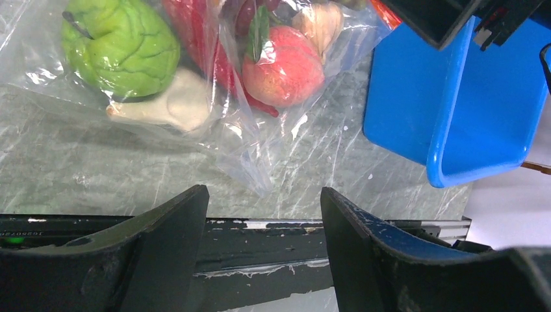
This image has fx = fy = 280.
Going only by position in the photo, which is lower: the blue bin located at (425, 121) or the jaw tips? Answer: the jaw tips
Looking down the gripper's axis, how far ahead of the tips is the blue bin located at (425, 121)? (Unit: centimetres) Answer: 14.6 cm
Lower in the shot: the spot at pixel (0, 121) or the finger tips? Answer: the finger tips
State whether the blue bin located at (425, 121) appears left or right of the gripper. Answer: right
